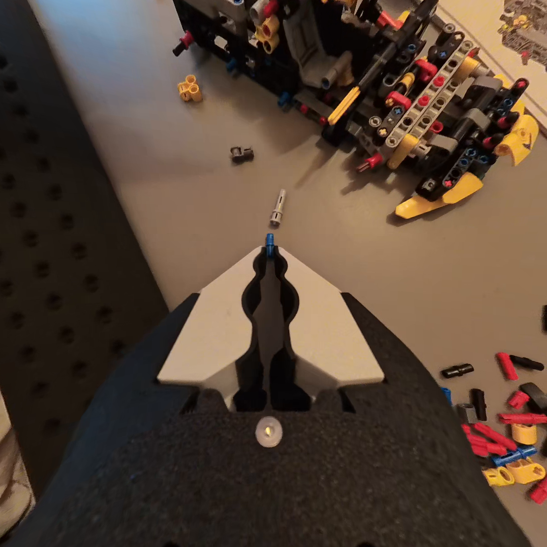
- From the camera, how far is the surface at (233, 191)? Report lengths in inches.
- 6.4 inches
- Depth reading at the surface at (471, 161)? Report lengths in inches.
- 5.2 inches
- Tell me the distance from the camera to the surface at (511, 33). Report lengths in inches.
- 6.5 inches
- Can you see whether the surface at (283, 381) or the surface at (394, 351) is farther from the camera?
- the surface at (283, 381)
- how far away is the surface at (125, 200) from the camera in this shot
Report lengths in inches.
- 6.4 inches
